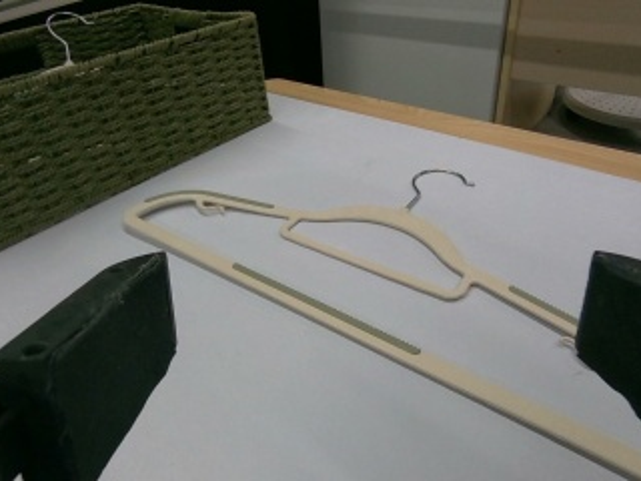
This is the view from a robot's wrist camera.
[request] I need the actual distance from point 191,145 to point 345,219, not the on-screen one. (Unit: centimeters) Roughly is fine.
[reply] I'd say 21 cm.
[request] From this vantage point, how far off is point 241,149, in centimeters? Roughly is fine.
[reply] Point 241,149 sits about 48 cm away.
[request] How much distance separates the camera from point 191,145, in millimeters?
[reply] The depth is 472 mm.
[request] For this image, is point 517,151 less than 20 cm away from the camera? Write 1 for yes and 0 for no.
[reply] 0
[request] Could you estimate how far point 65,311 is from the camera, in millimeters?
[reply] It's roughly 69 mm from the lens.
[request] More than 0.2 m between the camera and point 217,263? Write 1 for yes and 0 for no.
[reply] 1
